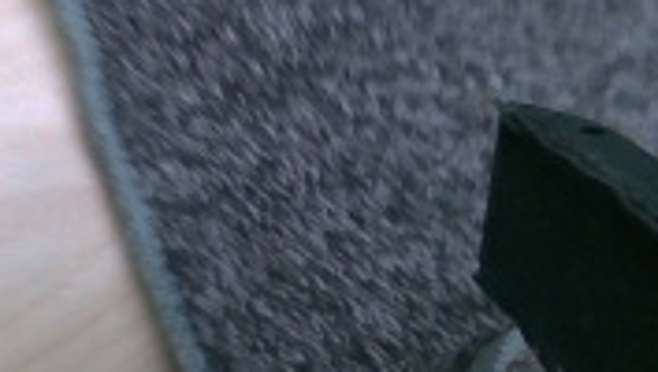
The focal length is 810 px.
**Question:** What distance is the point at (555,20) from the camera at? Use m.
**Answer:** Around 0.226 m

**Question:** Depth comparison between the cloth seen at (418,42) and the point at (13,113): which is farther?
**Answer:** The cloth seen at (418,42)

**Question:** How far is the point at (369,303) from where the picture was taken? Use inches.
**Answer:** Around 6.8 in

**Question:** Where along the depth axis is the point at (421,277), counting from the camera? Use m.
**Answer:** Around 0.178 m

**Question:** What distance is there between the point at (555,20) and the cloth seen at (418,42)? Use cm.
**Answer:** Around 4.3 cm

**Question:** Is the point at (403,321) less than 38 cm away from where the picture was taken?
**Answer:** Yes

